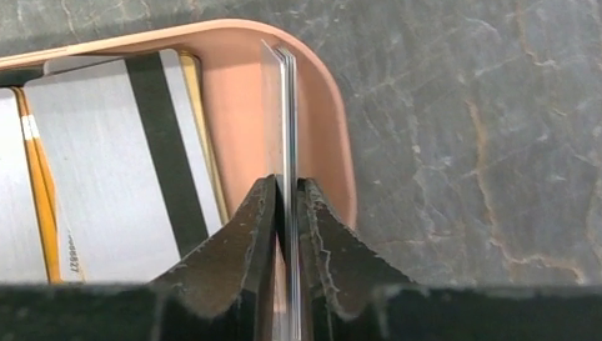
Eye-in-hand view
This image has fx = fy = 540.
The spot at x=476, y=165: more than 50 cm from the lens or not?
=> no
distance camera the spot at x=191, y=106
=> Measured from the camera, the spot at x=191, y=106 is 19.9 cm away.
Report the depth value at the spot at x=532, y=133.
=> The distance between the lens and the spot at x=532, y=133 is 24.1 cm.
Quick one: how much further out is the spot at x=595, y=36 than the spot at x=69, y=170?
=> How much farther the spot at x=595, y=36 is than the spot at x=69, y=170 from the camera: 4.1 cm.
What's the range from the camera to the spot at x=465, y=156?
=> From the look of it, the spot at x=465, y=156 is 23.9 cm from the camera.
